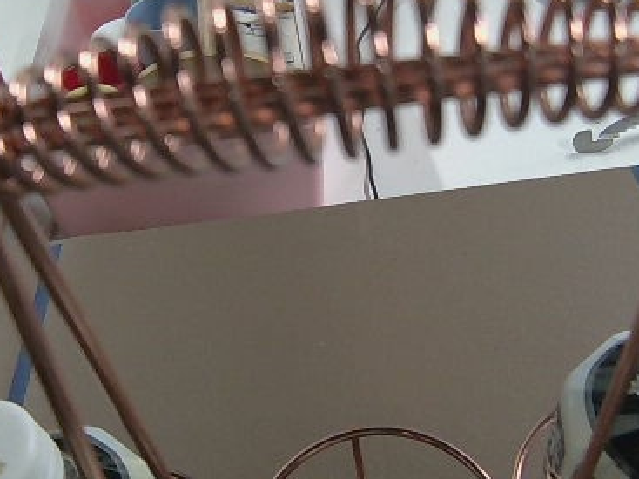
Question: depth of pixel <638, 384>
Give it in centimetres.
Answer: 20.6 centimetres.

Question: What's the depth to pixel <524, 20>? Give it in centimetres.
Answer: 8.3 centimetres.

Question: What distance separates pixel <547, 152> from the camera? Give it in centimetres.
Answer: 73.3 centimetres.

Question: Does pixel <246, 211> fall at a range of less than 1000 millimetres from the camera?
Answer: Yes.

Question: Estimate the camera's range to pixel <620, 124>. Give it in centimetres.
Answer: 72.9 centimetres.

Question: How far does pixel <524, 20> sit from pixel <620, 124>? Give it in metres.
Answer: 0.697 metres.

